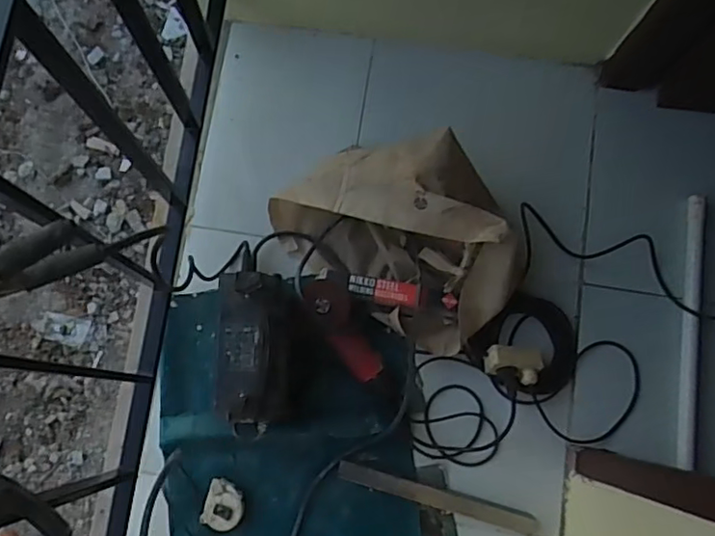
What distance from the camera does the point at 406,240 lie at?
1.241 m

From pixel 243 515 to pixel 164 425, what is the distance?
230 mm

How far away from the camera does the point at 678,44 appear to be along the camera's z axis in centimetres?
121.7

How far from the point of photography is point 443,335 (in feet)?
3.847

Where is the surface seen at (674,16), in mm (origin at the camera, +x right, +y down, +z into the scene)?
(623, -494, 1209)

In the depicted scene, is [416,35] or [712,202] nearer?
[712,202]

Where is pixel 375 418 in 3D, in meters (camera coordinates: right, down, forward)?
(0.034, 0.289, 1.150)

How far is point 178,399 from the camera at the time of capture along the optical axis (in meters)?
1.176

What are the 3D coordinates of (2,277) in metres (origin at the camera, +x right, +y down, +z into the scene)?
(-0.288, 0.007, 0.482)

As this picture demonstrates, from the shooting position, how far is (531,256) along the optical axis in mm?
1180

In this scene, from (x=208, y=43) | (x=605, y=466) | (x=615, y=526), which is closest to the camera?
(x=615, y=526)

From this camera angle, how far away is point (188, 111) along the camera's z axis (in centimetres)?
114.5

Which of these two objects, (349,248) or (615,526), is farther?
(349,248)

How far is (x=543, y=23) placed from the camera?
1.258 metres

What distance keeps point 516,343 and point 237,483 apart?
599 millimetres

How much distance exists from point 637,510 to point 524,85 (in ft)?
2.890

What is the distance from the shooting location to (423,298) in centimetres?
116.5

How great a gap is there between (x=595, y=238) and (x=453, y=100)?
1.541ft

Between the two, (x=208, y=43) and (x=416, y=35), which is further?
(x=416, y=35)

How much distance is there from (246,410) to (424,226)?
1.422 feet

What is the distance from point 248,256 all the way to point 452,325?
421 mm

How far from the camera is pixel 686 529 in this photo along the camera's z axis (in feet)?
2.643

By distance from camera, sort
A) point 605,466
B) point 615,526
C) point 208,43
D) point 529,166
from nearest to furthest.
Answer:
point 615,526 → point 605,466 → point 208,43 → point 529,166
